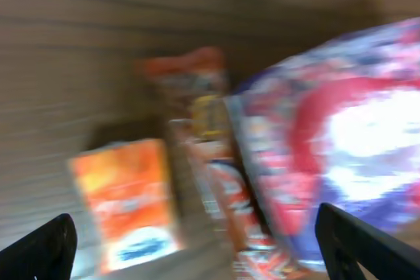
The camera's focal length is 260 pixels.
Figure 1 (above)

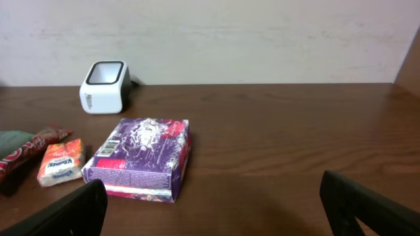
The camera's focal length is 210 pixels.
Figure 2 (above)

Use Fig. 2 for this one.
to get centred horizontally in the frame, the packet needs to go right.
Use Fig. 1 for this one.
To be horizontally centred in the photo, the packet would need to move left.
